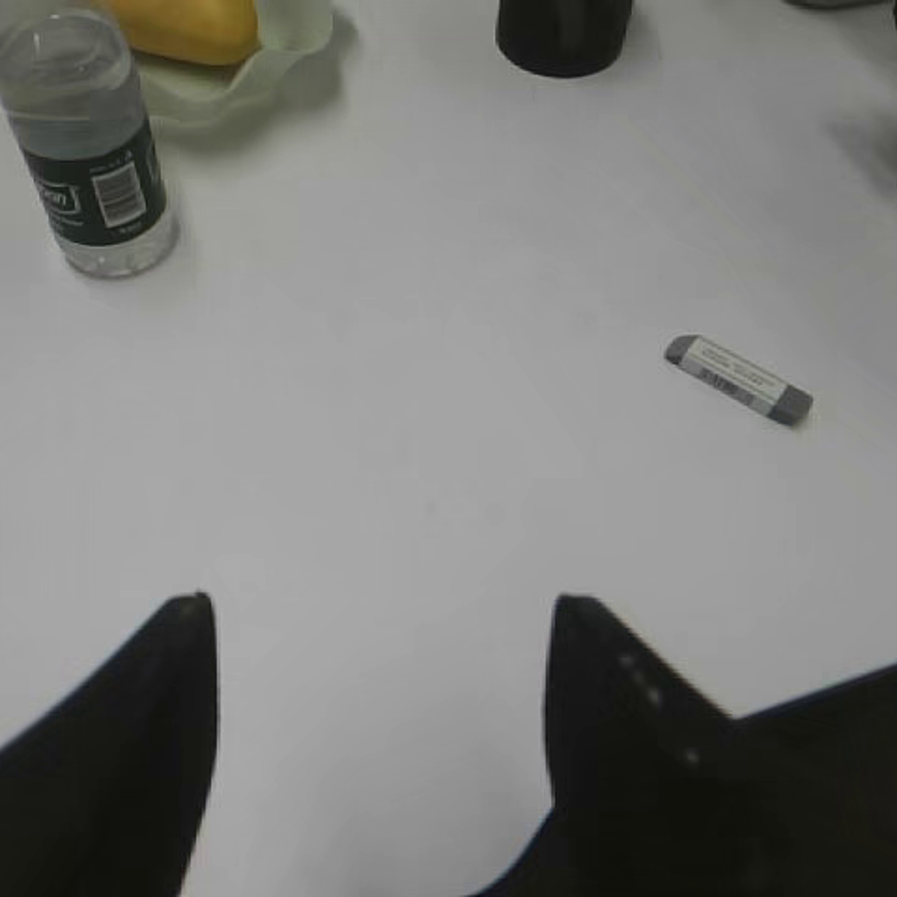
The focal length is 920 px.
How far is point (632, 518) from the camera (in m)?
0.39
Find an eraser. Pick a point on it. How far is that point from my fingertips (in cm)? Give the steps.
Where the fingertips would meet: pixel (377, 657), depth ≈ 12.0 cm
Eraser: pixel (709, 363), depth ≈ 42.1 cm
Ahead = object depth − fingertip depth = 42.1 − 12.0 = 30.1 cm
Right of the fingertips ≈ 15.7 cm
Down from the fingertips ≈ -5.5 cm
Total distance = √(ahead² + right² + down²) = √(30.1² + 15.7² + (-5.5)²) = 34.4 cm
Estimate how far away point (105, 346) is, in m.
0.44
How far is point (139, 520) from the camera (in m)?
0.39
